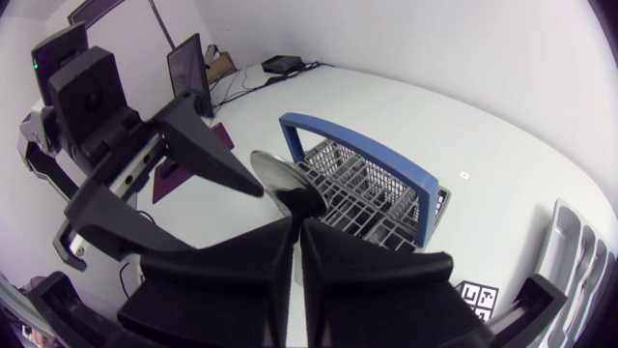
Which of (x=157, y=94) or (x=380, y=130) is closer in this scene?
(x=380, y=130)

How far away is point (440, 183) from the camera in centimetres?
35.8

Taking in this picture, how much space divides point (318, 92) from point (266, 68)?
494 millimetres

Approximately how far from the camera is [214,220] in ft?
1.553

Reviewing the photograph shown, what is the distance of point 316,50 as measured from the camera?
94.7 centimetres

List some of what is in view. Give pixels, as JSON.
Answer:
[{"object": "bowl", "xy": [285, 184]}]

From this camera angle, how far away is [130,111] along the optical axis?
10.7 centimetres

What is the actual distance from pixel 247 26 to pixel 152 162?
1.553 metres

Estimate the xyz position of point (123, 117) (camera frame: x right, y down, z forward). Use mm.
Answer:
(-111, -29, 103)

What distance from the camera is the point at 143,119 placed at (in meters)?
2.120

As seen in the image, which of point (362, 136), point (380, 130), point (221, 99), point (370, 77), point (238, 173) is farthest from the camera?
point (221, 99)

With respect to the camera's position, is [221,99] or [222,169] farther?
[221,99]

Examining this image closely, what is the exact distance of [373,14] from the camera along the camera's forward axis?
1.867 feet

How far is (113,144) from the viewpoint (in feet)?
0.310

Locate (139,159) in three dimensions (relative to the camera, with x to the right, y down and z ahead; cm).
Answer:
(-10.6, -0.2, 11.7)

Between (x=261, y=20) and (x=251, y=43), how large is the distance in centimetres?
35.8

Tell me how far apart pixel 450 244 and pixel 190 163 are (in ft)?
1.206

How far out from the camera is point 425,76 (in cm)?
57.5
